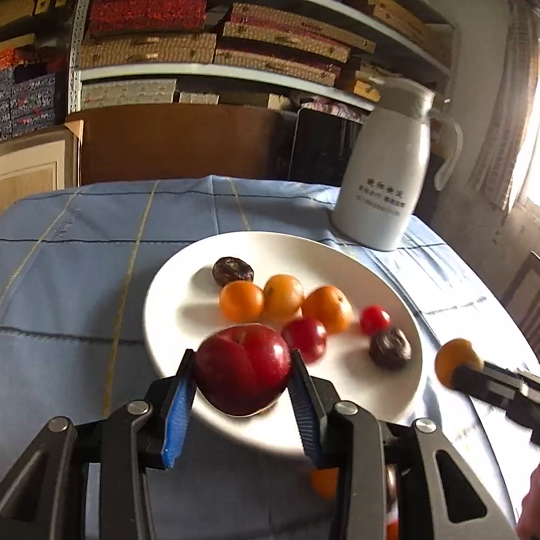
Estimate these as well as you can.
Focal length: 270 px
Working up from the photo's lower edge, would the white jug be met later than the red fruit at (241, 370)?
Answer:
Yes.
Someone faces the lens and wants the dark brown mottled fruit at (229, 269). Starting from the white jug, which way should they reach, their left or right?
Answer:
Right.
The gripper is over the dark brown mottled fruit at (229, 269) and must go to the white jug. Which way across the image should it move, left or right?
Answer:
Right.
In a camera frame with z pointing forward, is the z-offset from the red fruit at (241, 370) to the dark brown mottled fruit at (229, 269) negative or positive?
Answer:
Positive.
